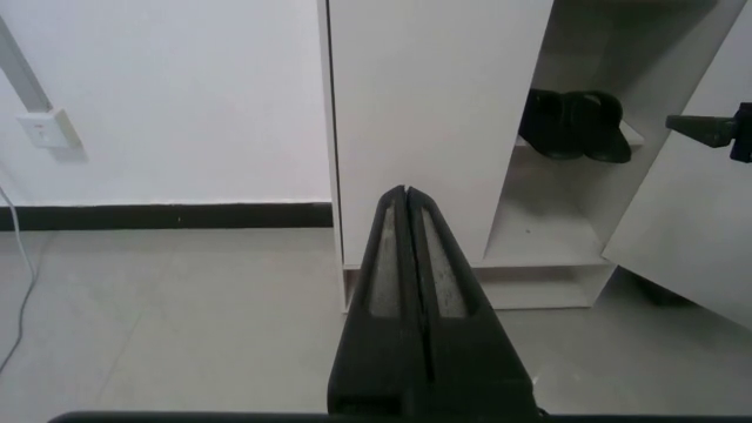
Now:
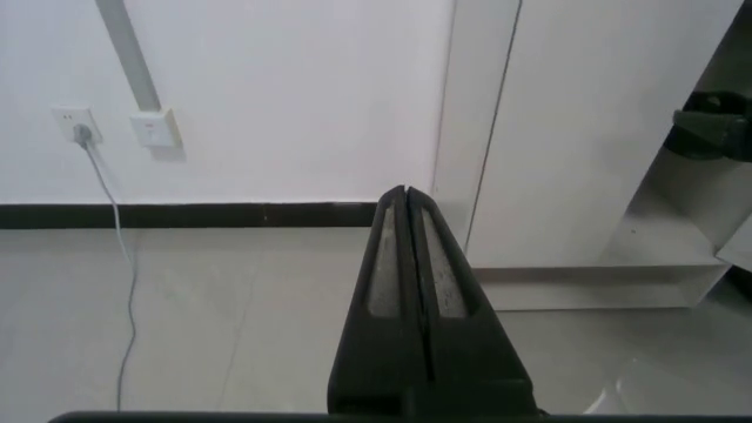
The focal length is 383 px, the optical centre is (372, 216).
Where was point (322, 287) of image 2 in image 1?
[220, 288]
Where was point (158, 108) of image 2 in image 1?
[47, 109]
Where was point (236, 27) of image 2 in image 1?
[113, 29]
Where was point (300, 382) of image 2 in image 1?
[177, 383]
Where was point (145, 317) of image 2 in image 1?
[35, 319]
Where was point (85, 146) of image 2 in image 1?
out of view
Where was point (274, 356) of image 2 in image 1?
[157, 357]
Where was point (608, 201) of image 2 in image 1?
[473, 201]
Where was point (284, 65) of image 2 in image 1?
[168, 66]
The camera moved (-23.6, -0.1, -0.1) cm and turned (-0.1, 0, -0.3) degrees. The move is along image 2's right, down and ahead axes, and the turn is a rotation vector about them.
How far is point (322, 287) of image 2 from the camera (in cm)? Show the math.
In image 1: (220, 288)
Lens distortion: small
With the camera's turn undone = (220, 288) rotated by (0.1, 0, 0.3) degrees = (220, 287)
Shift in x = 220 − 322 = -102 px
Pixels from centre = 220 − 372 = -152 px
Depth = (focal length × move right − pixels from centre × move ahead) / shift = (383 × (-23.6) − (-152) × (-0.1)) / (-102) = (-9038.8 − 15.2) / (-102) = -9054 / (-102) = 88.8 cm
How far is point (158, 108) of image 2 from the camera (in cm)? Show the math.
In image 1: (47, 109)
Lens distortion: small
With the camera's turn undone = (47, 109) rotated by (0.1, 0, 0.3) degrees = (47, 107)
Shift in x = 47 − 158 = -111 px
Pixels from centre = 47 − 372 = -325 px
Depth = (focal length × move right − pixels from centre × move ahead) / shift = (383 × (-23.6) − (-325) × (-0.1)) / (-111) = (-9038.8 − 32.5) / (-111) = -9071.3 / (-111) = 81.7 cm
